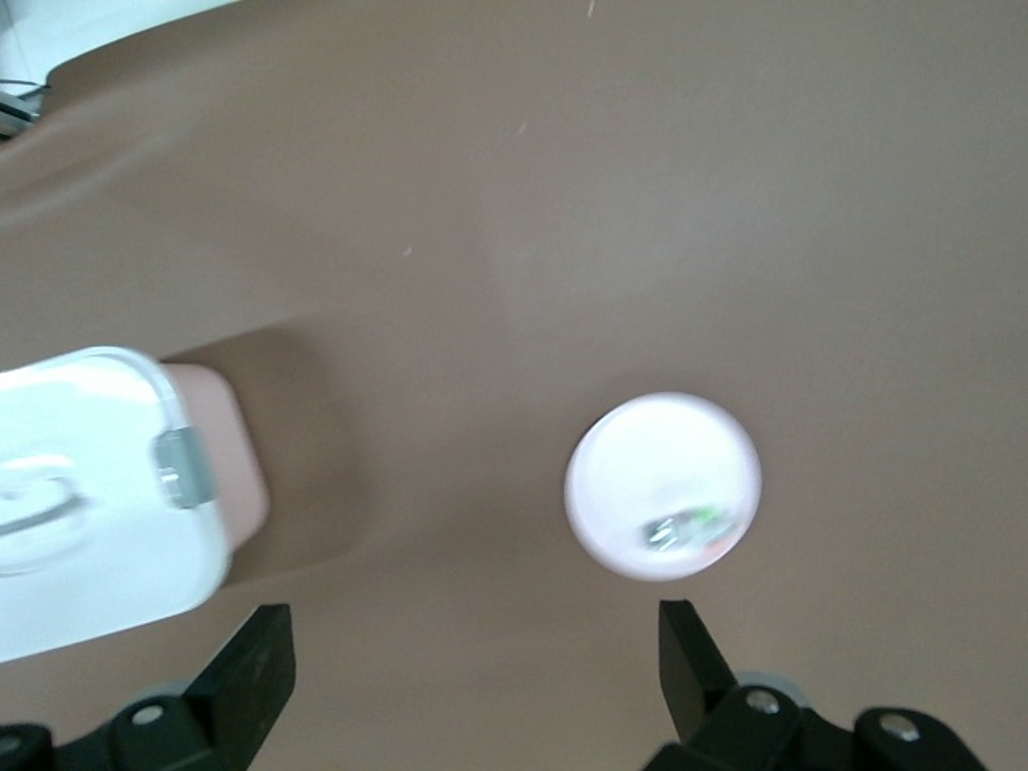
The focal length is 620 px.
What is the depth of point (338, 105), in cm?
61.8
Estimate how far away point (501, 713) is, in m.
0.673
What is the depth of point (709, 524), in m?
0.600
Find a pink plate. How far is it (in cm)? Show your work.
Location: (643, 444)
Endpoints: (593, 556), (732, 417)
Size in pixels = √((732 − 593)² + (556 − 417)²) = 197 px
Actual size ≈ 19.5 cm
Depth = focal length × actual size / size in pixels = 620 × 19.5 / 197 = 61.4 cm
